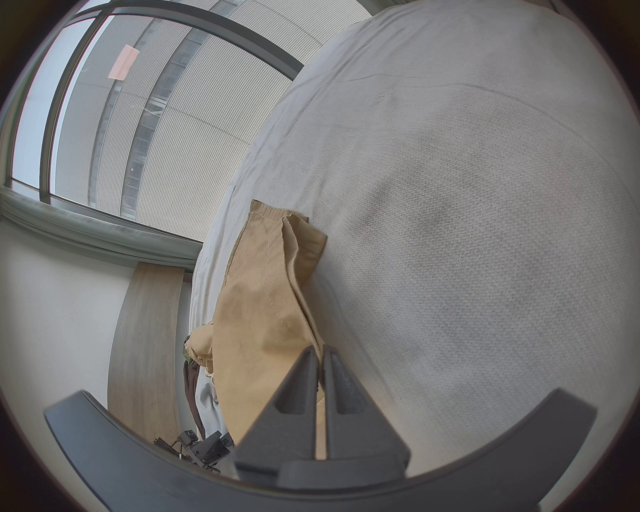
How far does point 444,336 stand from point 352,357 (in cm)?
7.0

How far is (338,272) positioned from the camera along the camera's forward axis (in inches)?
5.95

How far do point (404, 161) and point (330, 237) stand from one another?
0.309 ft

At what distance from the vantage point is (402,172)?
0.119 metres

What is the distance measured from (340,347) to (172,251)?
4.702 ft

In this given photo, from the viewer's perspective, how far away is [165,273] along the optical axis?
1047 mm

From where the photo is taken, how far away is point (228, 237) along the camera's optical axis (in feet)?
1.656

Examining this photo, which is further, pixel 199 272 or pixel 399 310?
pixel 199 272

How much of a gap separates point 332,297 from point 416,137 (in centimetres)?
15.6

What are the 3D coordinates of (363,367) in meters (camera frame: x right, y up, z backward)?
(0.033, -0.082, -0.112)

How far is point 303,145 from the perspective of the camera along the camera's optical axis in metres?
0.277

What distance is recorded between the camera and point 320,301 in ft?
0.521

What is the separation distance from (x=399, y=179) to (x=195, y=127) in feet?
4.142

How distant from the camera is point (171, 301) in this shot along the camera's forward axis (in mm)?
938

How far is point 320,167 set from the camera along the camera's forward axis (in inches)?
8.37

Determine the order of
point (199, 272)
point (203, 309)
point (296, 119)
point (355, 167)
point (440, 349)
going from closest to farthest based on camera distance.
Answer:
point (440, 349), point (355, 167), point (296, 119), point (203, 309), point (199, 272)

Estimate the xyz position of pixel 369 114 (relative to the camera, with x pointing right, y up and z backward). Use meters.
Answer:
(0.060, 0.171, -0.167)

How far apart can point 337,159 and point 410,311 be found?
0.586 feet

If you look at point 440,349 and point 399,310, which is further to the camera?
point 399,310

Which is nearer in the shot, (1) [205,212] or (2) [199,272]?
(2) [199,272]

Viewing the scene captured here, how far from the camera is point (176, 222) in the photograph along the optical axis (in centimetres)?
104.6

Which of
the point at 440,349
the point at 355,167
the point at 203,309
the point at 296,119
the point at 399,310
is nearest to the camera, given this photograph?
the point at 440,349

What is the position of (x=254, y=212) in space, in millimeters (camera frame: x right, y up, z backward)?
(-140, 93, -352)
